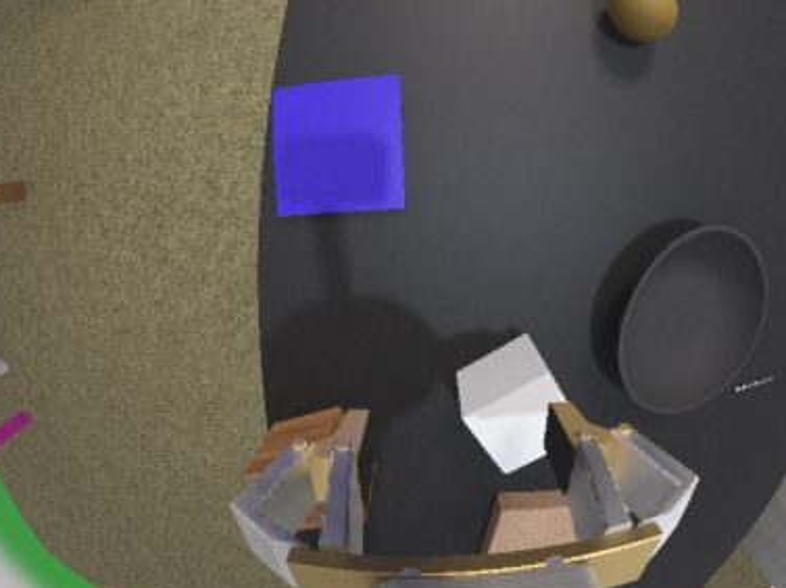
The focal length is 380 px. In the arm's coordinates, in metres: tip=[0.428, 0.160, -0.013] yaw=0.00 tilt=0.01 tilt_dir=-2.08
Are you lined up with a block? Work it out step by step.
Block: at (509, 403)
Where the gripper would land: (451, 344)
Error right in the image: about 0.027 m
Error up in the image: about -0.012 m
Image right, in the arm's axes = (cos(yaw), sin(yaw)) = (cos(0.00), sin(0.00)) = (1.000, 0.000)
Image up, in the arm's axes = (-sin(yaw), cos(yaw)) = (0.000, 1.000)
Move = error right * image right + error up * image up = 0.027 * (1.000, 0.000) + (-0.012) * (0.000, 1.000) = (0.027, -0.012) m
New position = tip + move = (0.428, 0.160) + (0.027, -0.012) = (0.455, 0.148) m
Length of the move = sqrt(0.027^2 + (-0.012)^2) = 0.030 m
Lined up (within 0.02 m)? 0.030 >= 0.02, so no
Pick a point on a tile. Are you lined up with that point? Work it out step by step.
Tile: at (338, 147)
Where the gripper would land: (451, 344)
Error right in the image: about -0.061 m
Error up in the image: about 0.117 m
Image right, in the arm's axes = (cos(yaw), sin(yaw)) = (cos(0.00), sin(0.00)) = (1.000, 0.000)
Image up, in the arm's axes = (-sin(yaw), cos(yaw)) = (0.000, 1.000)
Move = error right * image right + error up * image up = -0.061 * (1.000, 0.000) + 0.117 * (0.000, 1.000) = (-0.061, 0.117) m
New position = tip + move = (0.428, 0.160) + (-0.061, 0.117) = (0.367, 0.277) m
Length of the move = sqrt((-0.061)^2 + 0.117^2) = 0.132 m
Lined up (within 0.02 m)? 0.132 >= 0.02, so no
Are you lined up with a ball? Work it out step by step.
Ball: at (643, 7)
Where the gripper would land: (451, 344)
Error right in the image: about 0.103 m
Error up in the image: about 0.195 m
Image right, in the arm's axes = (cos(yaw), sin(yaw)) = (cos(0.00), sin(0.00)) = (1.000, 0.000)
Image up, in the arm's axes = (-sin(yaw), cos(yaw)) = (0.000, 1.000)
Move = error right * image right + error up * image up = 0.103 * (1.000, 0.000) + 0.195 * (0.000, 1.000) = (0.103, 0.195) m
New position = tip + move = (0.428, 0.160) + (0.103, 0.195) = (0.531, 0.355) m
Length of the move = sqrt(0.103^2 + 0.195^2) = 0.221 m
Lined up (within 0.02 m)? 0.221 >= 0.02, so no
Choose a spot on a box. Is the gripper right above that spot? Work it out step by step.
Box: at (528, 522)
Where the gripper would land: (451, 344)
Error right in the image: about 0.058 m
Error up in the image: about -0.150 m
Image right, in the arm's axes = (cos(yaw), sin(yaw)) = (cos(0.00), sin(0.00)) = (1.000, 0.000)
Image up, in the arm's axes = (-sin(yaw), cos(yaw)) = (0.000, 1.000)
Move = error right * image right + error up * image up = 0.058 * (1.000, 0.000) + (-0.150) * (0.000, 1.000) = (0.058, -0.150) m
New position = tip + move = (0.428, 0.160) + (0.058, -0.150) = (0.486, 0.010) m
Length of the move = sqrt(0.058^2 + (-0.150)^2) = 0.161 m
Lined up (within 0.02 m)? 0.161 >= 0.02, so no
